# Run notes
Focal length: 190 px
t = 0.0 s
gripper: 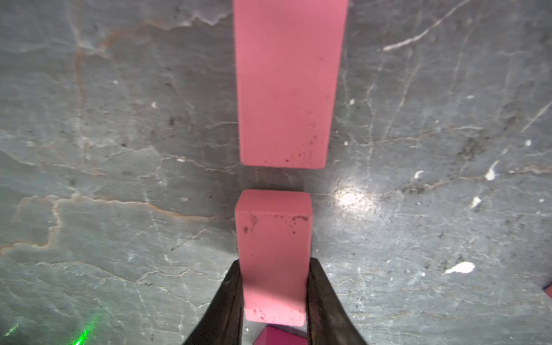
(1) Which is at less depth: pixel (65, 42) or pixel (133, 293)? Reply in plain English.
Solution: The nearer one is pixel (65, 42).
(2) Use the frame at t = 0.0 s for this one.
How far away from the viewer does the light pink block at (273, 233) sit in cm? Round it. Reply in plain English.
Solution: About 7cm.
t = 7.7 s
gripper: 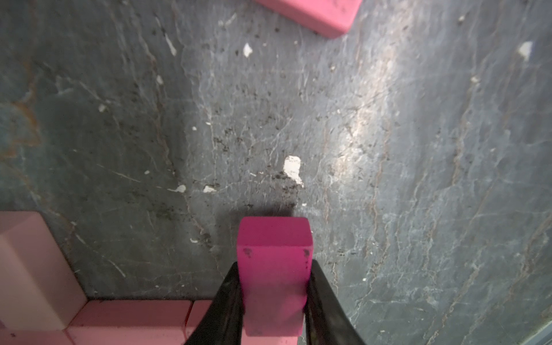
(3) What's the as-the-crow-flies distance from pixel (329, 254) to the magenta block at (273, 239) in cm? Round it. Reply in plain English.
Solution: Looks like 5cm.
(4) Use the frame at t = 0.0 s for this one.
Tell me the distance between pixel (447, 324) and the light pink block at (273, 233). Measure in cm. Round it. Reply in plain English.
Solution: Best guess: 13cm.
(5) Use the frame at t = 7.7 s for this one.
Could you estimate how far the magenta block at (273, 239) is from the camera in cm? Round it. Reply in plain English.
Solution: It's about 7cm away.
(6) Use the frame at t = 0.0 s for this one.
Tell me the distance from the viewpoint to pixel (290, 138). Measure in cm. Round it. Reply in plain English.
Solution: Pixel (290, 138) sits about 6cm away.
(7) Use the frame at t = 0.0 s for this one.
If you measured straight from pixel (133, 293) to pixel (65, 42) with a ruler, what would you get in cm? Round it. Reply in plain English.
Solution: Looks like 13cm.
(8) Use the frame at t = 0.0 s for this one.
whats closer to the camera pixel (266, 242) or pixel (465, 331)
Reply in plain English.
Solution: Pixel (266, 242) is the nearer one.
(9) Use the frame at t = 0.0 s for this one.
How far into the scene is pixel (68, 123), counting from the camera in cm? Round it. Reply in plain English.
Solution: That's 8cm.
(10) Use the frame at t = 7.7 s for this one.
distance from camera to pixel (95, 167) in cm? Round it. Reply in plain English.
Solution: Somewhere near 8cm.
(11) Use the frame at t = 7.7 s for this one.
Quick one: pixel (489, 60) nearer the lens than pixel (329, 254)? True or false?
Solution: true
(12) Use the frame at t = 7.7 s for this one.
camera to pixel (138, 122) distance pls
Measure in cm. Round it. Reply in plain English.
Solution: The depth is 7cm.
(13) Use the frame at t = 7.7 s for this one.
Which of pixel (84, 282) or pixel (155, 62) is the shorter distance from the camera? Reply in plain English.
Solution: Going with pixel (155, 62).
